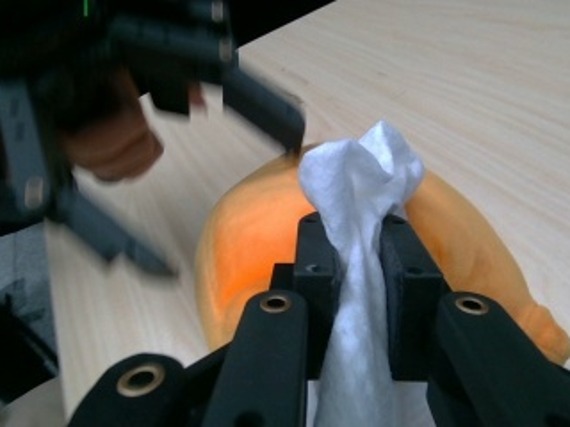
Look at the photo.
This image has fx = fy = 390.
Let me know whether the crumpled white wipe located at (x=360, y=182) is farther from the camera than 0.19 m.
No.

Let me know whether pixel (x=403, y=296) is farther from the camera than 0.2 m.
No.

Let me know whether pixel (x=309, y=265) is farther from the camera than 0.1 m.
No.

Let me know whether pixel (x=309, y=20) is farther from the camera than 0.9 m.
No.

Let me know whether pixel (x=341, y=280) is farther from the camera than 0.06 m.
Yes.

